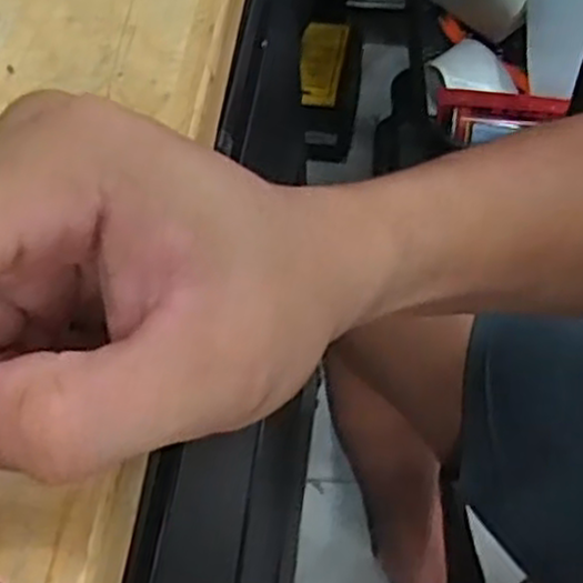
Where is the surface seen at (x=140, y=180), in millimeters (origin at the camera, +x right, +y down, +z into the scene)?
(-31, -23, 171)

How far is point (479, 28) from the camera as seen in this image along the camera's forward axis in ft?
2.996

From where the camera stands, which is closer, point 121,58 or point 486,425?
point 121,58

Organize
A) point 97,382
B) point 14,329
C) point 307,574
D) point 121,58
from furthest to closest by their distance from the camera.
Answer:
point 307,574
point 121,58
point 14,329
point 97,382

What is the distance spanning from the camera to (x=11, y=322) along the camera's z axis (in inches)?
7.93

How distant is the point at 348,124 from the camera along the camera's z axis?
1324 mm

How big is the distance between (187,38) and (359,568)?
0.848 metres

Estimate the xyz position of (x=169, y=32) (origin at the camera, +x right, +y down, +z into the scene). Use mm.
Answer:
(-47, -99, 310)

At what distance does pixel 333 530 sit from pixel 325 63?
2.314ft

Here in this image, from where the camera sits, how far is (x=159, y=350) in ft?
0.557

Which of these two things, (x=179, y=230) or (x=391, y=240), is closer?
(x=179, y=230)

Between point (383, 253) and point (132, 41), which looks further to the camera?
point (132, 41)

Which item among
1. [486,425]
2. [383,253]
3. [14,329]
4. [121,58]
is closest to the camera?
[14,329]

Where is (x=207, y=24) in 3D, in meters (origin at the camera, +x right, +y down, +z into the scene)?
(-0.033, -0.103, 0.312)

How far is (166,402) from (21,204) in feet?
0.156

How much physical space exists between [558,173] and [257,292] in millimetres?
164

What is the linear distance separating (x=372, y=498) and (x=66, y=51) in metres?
0.697

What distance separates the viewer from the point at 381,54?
59.68 inches

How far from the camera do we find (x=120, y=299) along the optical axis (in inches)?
7.08

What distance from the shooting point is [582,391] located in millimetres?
557

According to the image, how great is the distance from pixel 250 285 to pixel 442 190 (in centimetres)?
10.3

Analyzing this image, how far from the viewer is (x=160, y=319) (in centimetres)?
17.3

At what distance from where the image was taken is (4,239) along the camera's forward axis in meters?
0.164
